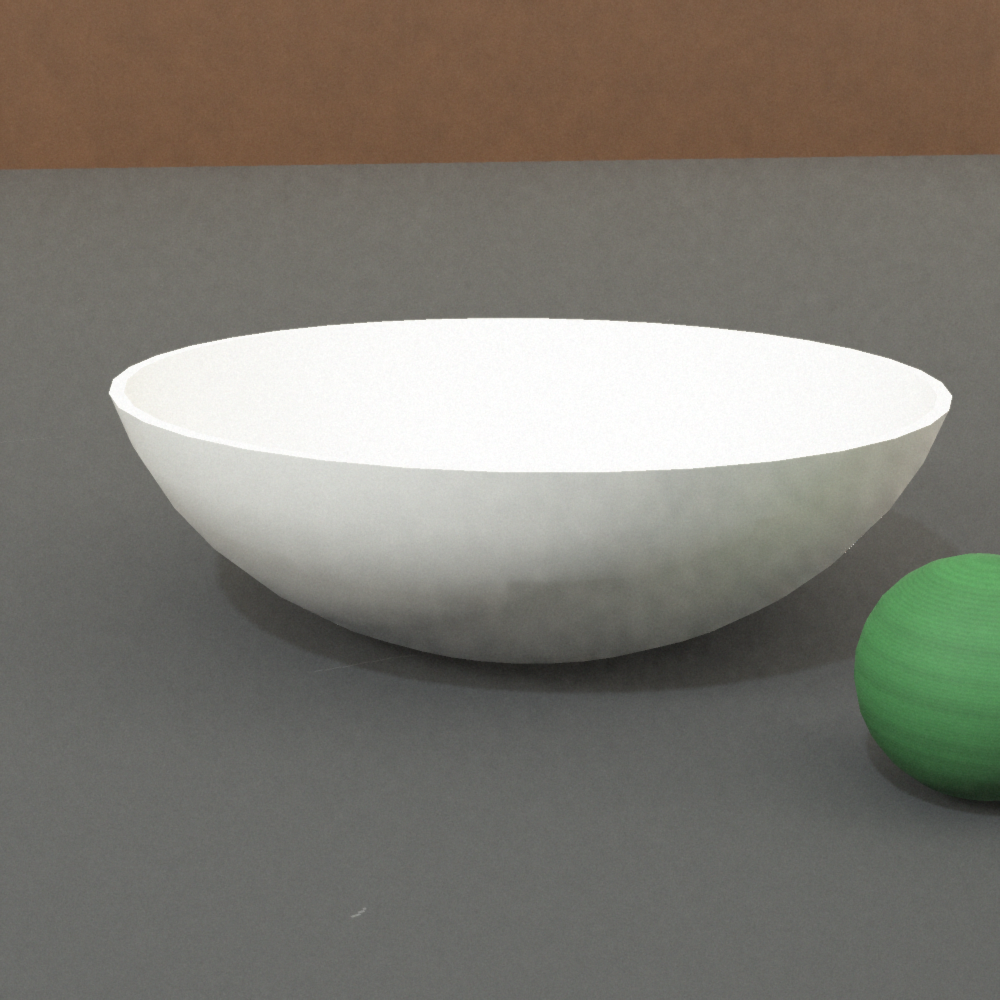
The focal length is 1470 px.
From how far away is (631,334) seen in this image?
16.21 inches

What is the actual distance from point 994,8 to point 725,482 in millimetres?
4019

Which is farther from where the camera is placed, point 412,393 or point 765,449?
point 412,393

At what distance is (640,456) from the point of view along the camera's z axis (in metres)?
0.399

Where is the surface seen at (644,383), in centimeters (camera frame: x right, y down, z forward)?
(4.0, -3.2, 40.8)

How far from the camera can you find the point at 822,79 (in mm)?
3574

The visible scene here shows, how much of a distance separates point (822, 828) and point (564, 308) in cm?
63.4

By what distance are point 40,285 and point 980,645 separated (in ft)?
2.675

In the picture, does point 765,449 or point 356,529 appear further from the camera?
point 765,449

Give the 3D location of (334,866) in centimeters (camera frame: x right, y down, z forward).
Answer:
(-2.5, 5.6, 22.4)

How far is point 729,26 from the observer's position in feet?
11.099

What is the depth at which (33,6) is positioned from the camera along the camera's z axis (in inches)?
100.26

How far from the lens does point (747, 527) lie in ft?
0.851

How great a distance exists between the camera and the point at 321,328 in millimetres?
399

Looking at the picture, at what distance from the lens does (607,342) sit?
0.414m

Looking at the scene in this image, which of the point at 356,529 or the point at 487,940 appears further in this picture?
the point at 356,529

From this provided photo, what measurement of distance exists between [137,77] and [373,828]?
264.9cm
